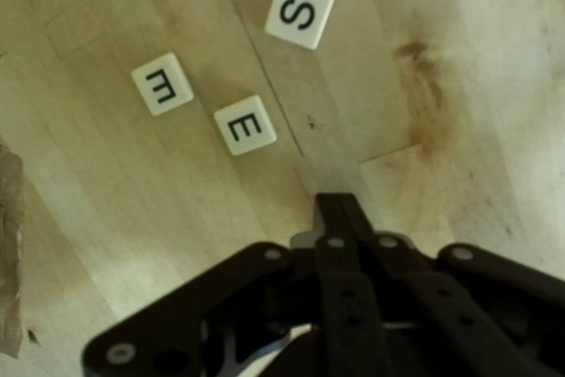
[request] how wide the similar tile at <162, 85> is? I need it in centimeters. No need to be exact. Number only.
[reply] 2
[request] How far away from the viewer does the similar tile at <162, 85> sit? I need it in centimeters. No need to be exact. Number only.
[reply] 17
